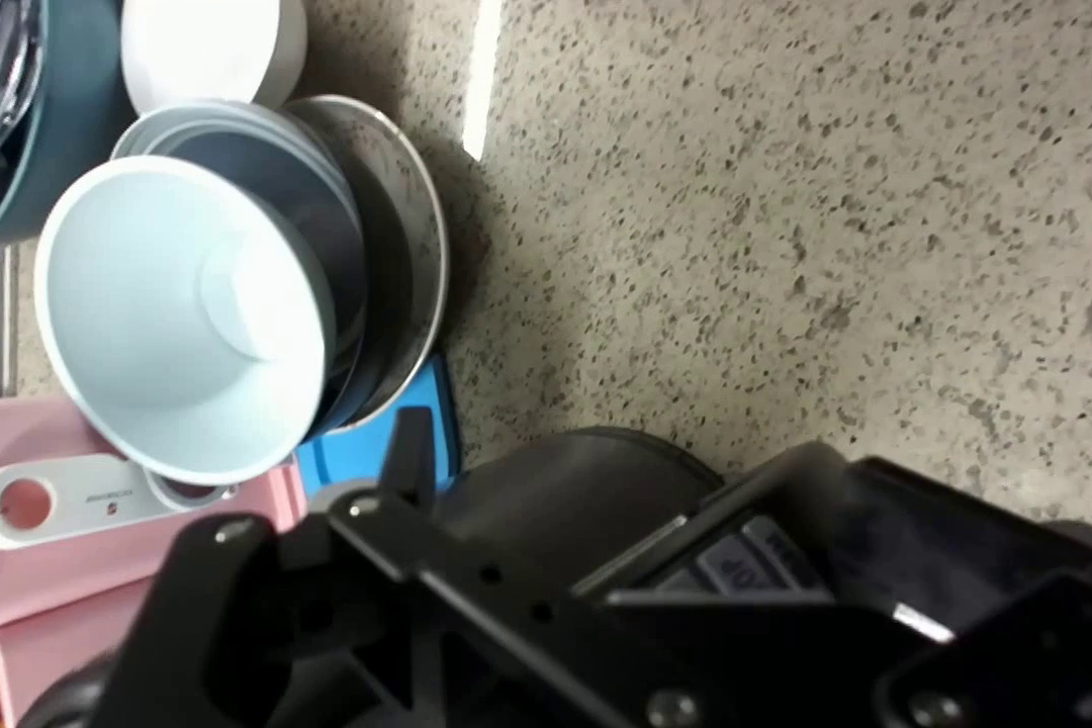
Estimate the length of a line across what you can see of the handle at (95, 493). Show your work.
Actual size ~ 3.5 cm
Edge pixels: (87, 455), (103, 530)
Size in pixels = sqrt((103 - 87)**2 + (530 - 455)**2) = 77 px
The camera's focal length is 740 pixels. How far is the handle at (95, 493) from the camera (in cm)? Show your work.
Distance = focal length * actual size / size in pixels = 740 * 3.5 / 77 = 33.6 cm
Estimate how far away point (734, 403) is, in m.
0.32
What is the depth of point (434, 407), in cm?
38.0
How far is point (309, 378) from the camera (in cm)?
31.8
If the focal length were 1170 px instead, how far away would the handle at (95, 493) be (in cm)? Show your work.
Distance = focal length * actual size / size in pixels = 1170 * 3.5 / 77 = 53.2 cm
